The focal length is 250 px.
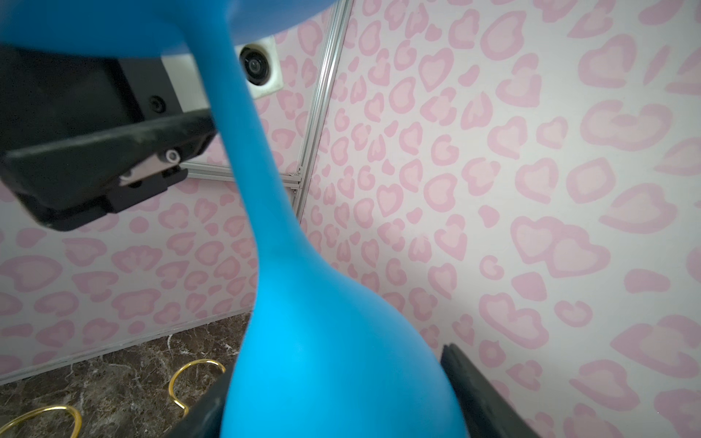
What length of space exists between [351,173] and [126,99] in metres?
0.547

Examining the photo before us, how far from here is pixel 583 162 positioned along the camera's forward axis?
13.84 inches

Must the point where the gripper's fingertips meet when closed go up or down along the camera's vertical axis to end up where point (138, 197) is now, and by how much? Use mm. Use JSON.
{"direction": "up", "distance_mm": 62}

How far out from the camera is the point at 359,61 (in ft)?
2.038

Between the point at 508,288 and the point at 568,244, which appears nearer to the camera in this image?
the point at 568,244

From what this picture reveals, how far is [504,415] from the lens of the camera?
0.208 feet

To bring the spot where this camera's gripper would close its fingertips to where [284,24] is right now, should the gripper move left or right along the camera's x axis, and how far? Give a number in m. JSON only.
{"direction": "left", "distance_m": 0.022}

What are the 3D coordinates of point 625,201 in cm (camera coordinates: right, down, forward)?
(36.9, -2.4, 32.5)

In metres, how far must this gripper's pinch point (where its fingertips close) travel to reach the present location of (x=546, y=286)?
0.422

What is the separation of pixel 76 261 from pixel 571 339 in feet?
2.918

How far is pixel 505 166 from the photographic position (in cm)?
41.7

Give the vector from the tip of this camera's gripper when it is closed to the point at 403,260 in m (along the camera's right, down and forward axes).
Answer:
(0.123, 0.034, 0.452)

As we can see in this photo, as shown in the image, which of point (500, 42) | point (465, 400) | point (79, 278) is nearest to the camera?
point (465, 400)

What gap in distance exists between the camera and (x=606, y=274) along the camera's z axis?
336mm

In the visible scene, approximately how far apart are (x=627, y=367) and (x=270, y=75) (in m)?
0.527

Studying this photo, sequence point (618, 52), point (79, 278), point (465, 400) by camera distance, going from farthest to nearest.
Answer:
1. point (79, 278)
2. point (618, 52)
3. point (465, 400)

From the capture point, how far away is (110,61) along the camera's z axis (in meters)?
0.107

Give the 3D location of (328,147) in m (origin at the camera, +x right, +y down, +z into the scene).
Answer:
(-0.058, -0.196, 0.702)

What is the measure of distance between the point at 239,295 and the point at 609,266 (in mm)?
856

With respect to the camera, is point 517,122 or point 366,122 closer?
point 517,122

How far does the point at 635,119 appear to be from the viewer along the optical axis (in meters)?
0.319

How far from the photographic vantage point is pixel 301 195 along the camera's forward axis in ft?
2.478

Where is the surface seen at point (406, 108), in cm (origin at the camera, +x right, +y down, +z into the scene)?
(12.9, -23.0, 53.8)

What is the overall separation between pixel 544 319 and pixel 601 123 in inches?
10.94

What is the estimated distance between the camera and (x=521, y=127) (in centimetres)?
40.2

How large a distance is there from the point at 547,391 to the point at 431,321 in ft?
0.636

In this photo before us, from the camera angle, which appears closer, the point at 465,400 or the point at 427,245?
the point at 465,400
